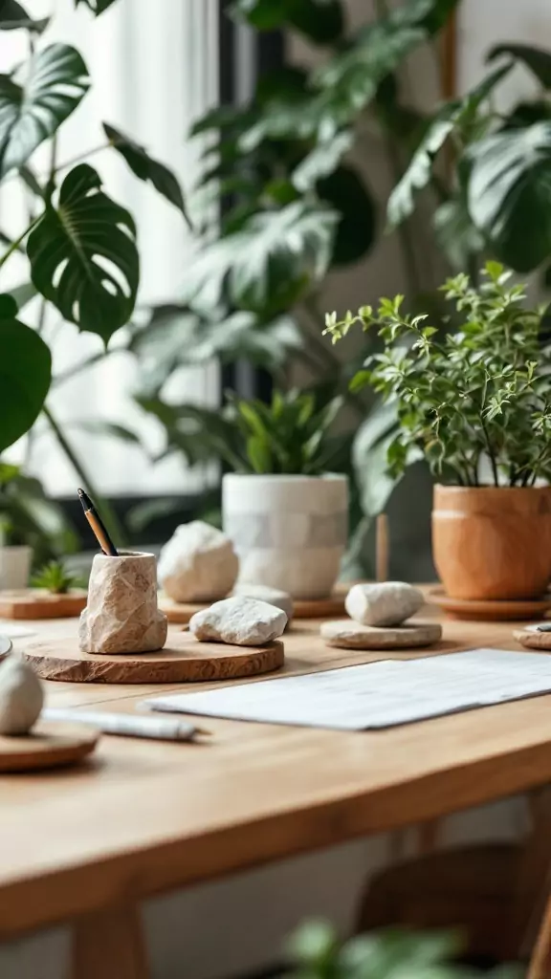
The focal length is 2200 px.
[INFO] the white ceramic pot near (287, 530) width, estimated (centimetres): 15.5
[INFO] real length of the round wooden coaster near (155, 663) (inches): 8.7
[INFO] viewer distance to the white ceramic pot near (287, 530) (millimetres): 2371
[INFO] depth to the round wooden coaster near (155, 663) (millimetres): 1898
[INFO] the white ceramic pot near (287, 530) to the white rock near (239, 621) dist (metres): 0.391
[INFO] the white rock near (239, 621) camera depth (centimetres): 199.0
